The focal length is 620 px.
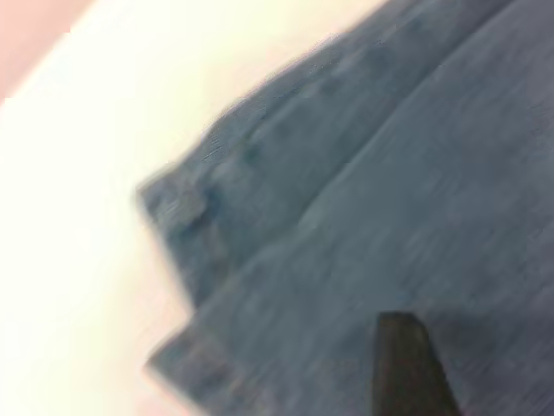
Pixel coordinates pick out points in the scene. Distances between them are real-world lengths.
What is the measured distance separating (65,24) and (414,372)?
0.696 ft

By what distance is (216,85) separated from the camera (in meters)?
0.232

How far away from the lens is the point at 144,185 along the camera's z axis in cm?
22.4

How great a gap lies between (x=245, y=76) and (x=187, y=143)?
33 millimetres

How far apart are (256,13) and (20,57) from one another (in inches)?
3.78

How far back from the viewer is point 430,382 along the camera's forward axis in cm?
9.7

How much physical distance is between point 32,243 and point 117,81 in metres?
0.069

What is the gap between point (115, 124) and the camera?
23.6 centimetres

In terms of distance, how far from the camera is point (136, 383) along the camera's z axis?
0.206m

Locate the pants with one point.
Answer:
(419,202)

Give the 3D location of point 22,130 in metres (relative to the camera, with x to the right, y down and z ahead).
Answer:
(-0.098, -0.030, 0.242)

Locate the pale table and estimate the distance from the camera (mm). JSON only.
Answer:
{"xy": [53, 304], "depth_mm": 219}

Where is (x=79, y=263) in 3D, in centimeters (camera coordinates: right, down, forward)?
(-7.0, 2.0, 22.2)

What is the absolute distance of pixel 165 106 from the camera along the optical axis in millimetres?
234

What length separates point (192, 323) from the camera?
0.204 metres

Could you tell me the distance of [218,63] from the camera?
0.771 ft

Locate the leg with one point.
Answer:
(234, 202)
